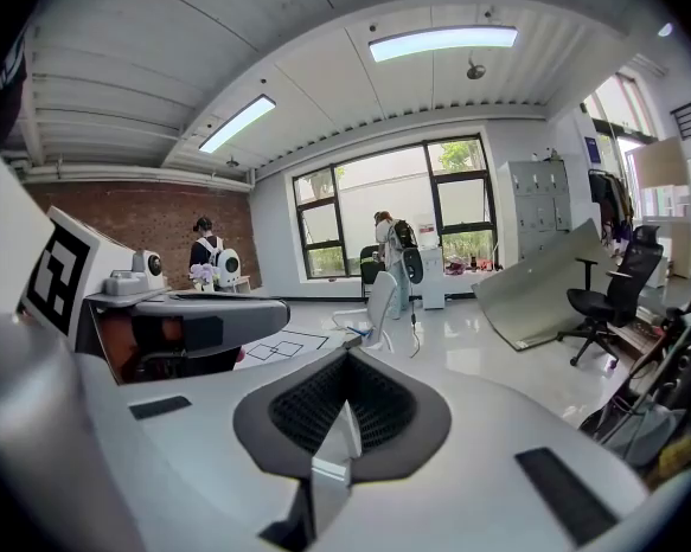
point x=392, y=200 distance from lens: 281 cm
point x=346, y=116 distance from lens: 200 cm
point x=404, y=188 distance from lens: 269 cm
